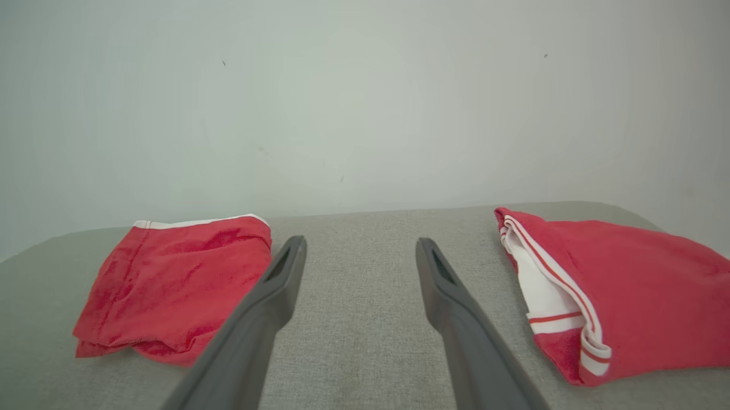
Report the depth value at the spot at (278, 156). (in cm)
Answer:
Around 59 cm
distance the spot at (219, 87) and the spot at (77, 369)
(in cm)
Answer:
Around 50 cm
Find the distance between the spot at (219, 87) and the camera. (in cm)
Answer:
Around 54 cm
